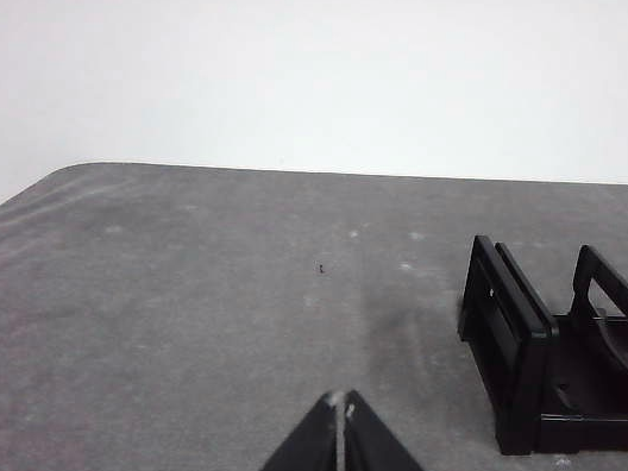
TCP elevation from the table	0.14 meters
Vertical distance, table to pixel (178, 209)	0.00 meters
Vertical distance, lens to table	0.22 meters
